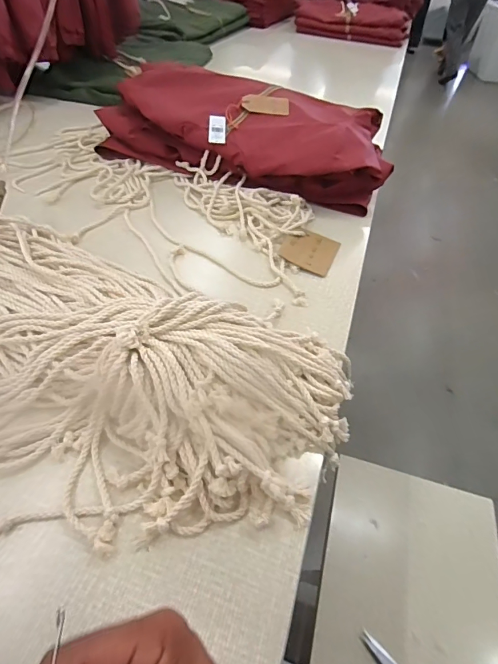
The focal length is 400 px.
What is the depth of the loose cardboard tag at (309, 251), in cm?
70.4
